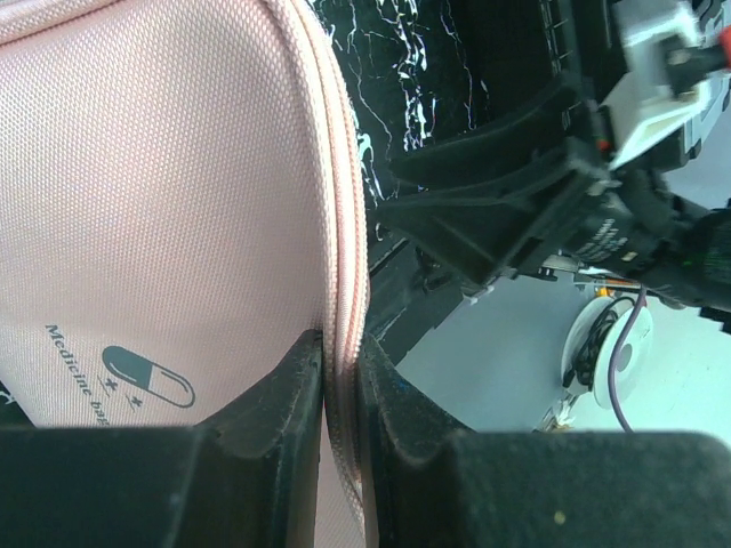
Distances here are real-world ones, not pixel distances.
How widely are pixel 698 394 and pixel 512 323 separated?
2.33 meters

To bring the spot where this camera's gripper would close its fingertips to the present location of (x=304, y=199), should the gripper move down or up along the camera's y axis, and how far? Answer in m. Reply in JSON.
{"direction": "up", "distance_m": 0.038}

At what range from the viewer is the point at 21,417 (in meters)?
0.32

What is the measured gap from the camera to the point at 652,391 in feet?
8.48

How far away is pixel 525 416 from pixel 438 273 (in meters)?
0.41

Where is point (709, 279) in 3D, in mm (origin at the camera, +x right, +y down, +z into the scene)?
(170, 3, 249)

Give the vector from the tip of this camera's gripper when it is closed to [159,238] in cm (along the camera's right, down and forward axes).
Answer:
(-5.6, -3.0, 0.3)

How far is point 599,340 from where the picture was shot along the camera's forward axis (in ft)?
3.02

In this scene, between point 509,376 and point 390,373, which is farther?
point 509,376

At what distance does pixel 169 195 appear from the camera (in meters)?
0.14

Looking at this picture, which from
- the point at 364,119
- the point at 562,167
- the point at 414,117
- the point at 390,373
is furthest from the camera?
the point at 414,117

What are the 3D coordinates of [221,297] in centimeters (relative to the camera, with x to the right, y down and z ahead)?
(-4.6, 0.7, 15.5)

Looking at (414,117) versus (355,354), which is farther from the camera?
(414,117)

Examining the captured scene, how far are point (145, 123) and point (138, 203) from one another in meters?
0.03

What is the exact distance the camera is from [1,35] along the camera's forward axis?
0.437 ft

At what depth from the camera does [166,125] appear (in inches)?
5.16

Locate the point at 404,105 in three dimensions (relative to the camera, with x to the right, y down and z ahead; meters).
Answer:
(0.041, -0.175, 0.516)

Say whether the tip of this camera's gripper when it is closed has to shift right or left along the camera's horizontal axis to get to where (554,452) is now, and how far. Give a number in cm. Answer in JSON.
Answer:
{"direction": "right", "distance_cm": 2.1}

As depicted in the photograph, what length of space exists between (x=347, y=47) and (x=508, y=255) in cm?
27.8

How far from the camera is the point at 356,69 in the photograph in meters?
0.46

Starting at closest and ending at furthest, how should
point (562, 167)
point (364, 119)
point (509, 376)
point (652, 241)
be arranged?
point (562, 167)
point (652, 241)
point (364, 119)
point (509, 376)

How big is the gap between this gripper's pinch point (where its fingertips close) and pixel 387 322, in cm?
41.6

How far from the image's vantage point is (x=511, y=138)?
31.2cm

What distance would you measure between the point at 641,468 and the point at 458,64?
59.4 centimetres

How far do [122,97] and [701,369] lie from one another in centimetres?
308.0

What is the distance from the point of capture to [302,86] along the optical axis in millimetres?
109

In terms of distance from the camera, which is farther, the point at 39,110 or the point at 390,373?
the point at 39,110
